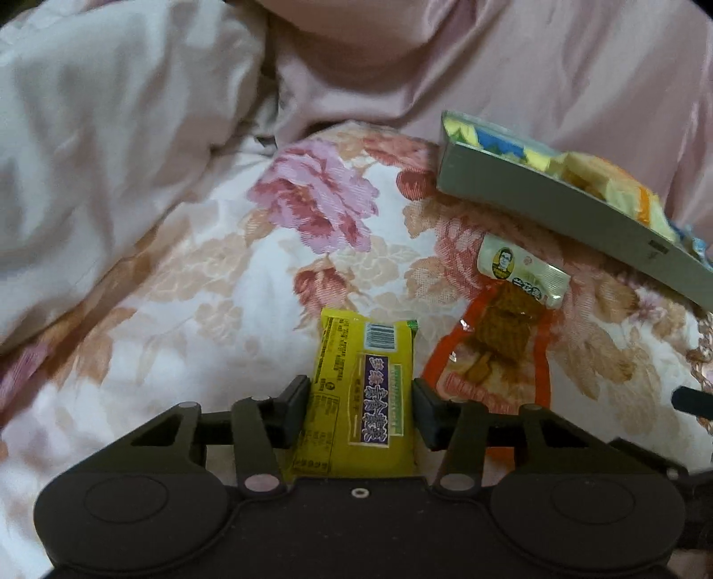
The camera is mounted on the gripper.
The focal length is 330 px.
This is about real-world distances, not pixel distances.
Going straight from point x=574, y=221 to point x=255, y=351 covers 22.2 centimeters.
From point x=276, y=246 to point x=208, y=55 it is 17.0 centimeters.
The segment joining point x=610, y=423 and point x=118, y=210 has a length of 34.5 centimeters.
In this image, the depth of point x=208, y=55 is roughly 18.3 centimeters.
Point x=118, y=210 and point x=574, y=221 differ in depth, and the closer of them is point x=118, y=210.
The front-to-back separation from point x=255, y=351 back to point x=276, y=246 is 4.3 centimeters.
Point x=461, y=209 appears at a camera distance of 23.5 centimeters.
